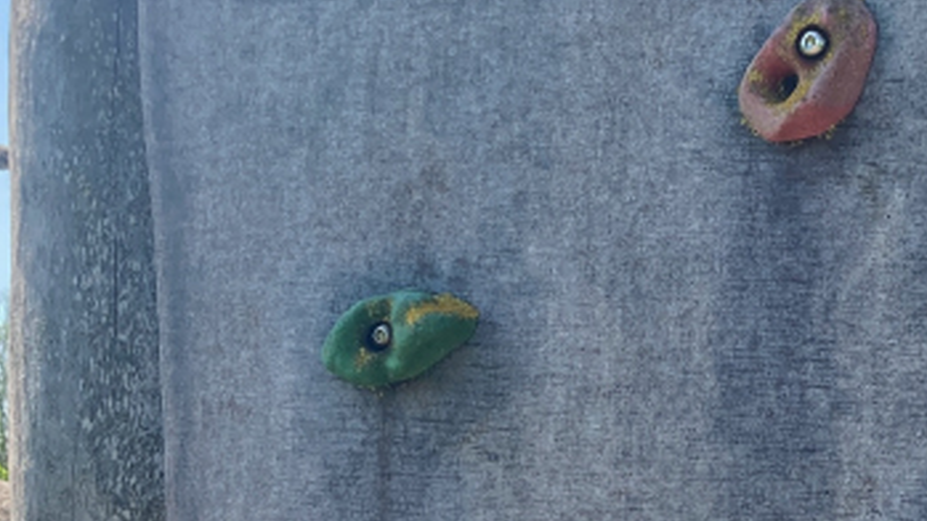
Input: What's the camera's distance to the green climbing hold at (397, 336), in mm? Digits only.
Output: 1396
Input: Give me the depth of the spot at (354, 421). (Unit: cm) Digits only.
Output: 144.4
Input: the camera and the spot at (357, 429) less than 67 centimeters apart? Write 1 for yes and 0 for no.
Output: 0
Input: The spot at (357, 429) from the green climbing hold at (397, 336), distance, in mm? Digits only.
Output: 80
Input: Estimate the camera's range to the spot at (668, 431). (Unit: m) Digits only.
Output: 1.365
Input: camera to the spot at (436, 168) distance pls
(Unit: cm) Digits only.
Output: 142.9
